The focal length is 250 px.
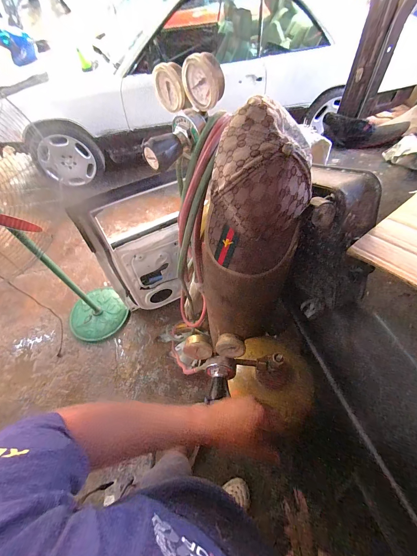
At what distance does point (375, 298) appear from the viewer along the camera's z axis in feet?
1.943

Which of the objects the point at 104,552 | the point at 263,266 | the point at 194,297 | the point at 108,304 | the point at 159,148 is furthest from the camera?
the point at 108,304

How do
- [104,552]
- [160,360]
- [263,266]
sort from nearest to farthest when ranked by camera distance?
[104,552]
[263,266]
[160,360]

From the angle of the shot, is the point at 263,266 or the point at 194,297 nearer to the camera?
the point at 263,266

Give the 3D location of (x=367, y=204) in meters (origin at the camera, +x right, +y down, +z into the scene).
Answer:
(0.265, -0.122, 0.420)

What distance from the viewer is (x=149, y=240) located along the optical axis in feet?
3.758

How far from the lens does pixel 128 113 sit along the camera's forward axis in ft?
7.245

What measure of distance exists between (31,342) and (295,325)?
5.597 ft

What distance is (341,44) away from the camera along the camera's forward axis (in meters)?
2.021

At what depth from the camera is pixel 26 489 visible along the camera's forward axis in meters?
0.206

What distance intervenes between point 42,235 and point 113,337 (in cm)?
139.2

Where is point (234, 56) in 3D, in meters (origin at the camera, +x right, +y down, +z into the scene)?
(0.226, -1.962, 2.227)

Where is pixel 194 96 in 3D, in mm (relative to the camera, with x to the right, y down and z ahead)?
(-23, -287, 397)

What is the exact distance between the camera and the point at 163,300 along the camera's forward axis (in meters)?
1.641

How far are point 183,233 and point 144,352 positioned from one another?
1323 mm

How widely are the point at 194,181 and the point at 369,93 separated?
88.0 cm

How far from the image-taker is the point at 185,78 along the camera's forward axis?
38.3 cm

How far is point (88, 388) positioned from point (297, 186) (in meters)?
1.637

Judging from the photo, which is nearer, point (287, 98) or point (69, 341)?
point (69, 341)

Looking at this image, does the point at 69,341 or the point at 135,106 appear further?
the point at 135,106

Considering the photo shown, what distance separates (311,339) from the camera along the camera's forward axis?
72.5 centimetres

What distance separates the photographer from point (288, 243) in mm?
457

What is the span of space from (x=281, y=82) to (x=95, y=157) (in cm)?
177.9
